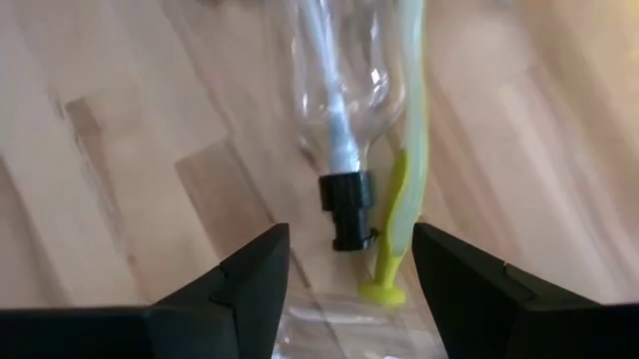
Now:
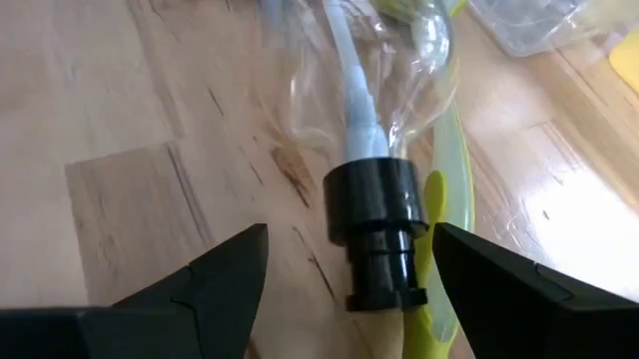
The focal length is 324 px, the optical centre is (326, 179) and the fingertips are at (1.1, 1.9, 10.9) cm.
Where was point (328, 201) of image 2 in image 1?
[323, 193]
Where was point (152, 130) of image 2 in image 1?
[215, 130]
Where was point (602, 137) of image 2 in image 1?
[578, 77]
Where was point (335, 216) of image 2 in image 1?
[325, 201]
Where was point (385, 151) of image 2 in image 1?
[354, 165]
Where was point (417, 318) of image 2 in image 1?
[384, 245]
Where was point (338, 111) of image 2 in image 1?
[328, 132]
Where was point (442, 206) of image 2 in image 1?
[405, 175]
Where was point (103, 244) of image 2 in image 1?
[205, 209]
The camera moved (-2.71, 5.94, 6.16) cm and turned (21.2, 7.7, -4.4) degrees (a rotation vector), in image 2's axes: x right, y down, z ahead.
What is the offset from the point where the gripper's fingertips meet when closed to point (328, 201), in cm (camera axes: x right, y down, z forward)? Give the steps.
Same point in image 1: (323, 193)
Lens distortion: small
With the camera's turn undone = (323, 193) rotated by (-21.2, -7.7, 4.4) degrees = (270, 320)
Parallax in y = 320 − 201 = 119 px
Pixels from centre = 320 − 179 = 141 px
Depth = (focal length × move down − pixels from centre × move ahead) ÷ parallax = (324 × 5.94 − 141 × 6.16) ÷ 119 = (1924.56 − 868.56) ÷ 119 = 1056 ÷ 119 = 8.9 cm
Right of the camera = (x − centre x) × depth ÷ focal length = (328 − 326) × 8.9 ÷ 324 = 0.1 cm
Down from the camera = (y − centre y) × depth ÷ focal length = (201 − 179) × 8.9 ÷ 324 = 0.6 cm
Offset = (right, down, depth) − fingertips = (0.1, 0.6, 8.9) − (1.1, 1.9, 10.9) = (-1.0, -1.3, -2.0) cm
Is that point where the fingertips would close? no
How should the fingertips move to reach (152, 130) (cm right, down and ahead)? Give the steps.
Same point in image 1: (215, 130)
Lens distortion: small
With the camera's turn undone = (215, 130) rotated by (-21.2, -7.7, 4.4) degrees = (162, 241)
Parallax in y = 241 − 130 = 111 px
Pixels from centre = 241 − 179 = 62 px
Depth = (focal length × move down − pixels from centre × move ahead) ÷ parallax = (324 × 5.94 − 62 × 6.16) ÷ 111 = (1924.56 − 381.92) ÷ 111 = 1542.64 ÷ 111 = 13.9 cm
Right of the camera = (x − centre x) × depth ÷ focal length = (152 − 326) × 13.9 ÷ 324 = -7.5 cm
Down from the camera = (y − centre y) × depth ÷ focal length = (130 − 179) × 13.9 ÷ 324 = -2.1 cm
Offset = (right, down, depth) − fingertips = (-7.5, -2.1, 13.9) − (1.1, 1.9, 10.9) = (-8.6, -4.0, 3.0) cm
Is that point where the fingertips would close? no
